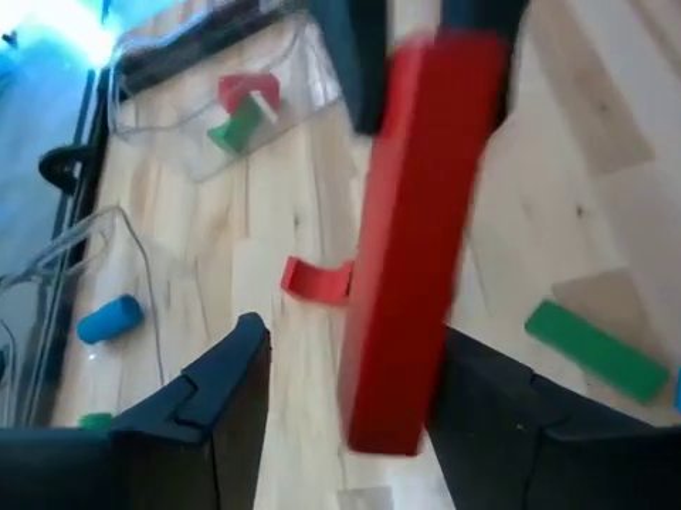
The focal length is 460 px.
Distance from the claw tips to the blue cylinder at (117, 318) is estimated at 40.4 cm.
Relative to the jaws, the side-to-side position of the long red block at (449, 68) is 1.4 cm to the right.
From the hand camera's perspective, the long red block at (449, 68) is offset from the gripper centerline by 5.9 cm up.
